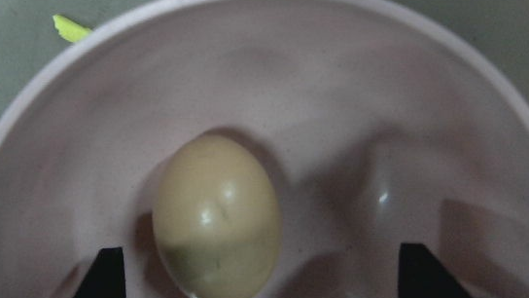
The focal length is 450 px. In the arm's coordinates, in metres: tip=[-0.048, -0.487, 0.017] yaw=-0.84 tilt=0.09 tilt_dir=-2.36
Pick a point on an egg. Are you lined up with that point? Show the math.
Egg: pixel (215, 220)
Spot straight below the gripper: (258, 257)
Gap right in the image: about -0.014 m
Gap up in the image: about 0.022 m
Image right, in the arm's axes = (cos(yaw), sin(yaw)) = (cos(-0.84), sin(-0.84)) = (0.667, -0.745)
Image up, in the arm's axes = (-sin(yaw), cos(yaw)) = (0.745, 0.667)
Move = gap right * image right + gap up * image up = -0.014 * (0.667, -0.745) + 0.022 * (0.745, 0.667) = (0.007, 0.025) m
Goal = tip + move = (-0.048, -0.487) + (0.007, 0.025) = (-0.041, -0.462) m
Length of the move = sqrt(0.007^2 + 0.025^2) = 0.026 m
Lined up (within 0.02 m)? 0.026 >= 0.02, so no
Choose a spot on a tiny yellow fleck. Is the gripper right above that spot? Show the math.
Tiny yellow fleck: pixel (70, 29)
Spot straight below the gripper: (258, 257)
Gap right in the image: about -0.067 m
Gap up in the image: about 0.081 m
Image right, in the arm's axes = (cos(yaw), sin(yaw)) = (cos(-0.84), sin(-0.84)) = (0.667, -0.745)
Image up, in the arm's axes = (-sin(yaw), cos(yaw)) = (0.745, 0.667)
Move = gap right * image right + gap up * image up = -0.067 * (0.667, -0.745) + 0.081 * (0.745, 0.667) = (0.016, 0.104) m
Goal = tip + move = (-0.048, -0.487) + (0.016, 0.104) = (-0.032, -0.383) m
Length of the move = sqrt(0.016^2 + 0.104^2) = 0.105 m
Lined up (within 0.02 m)? 0.105 >= 0.02, so no
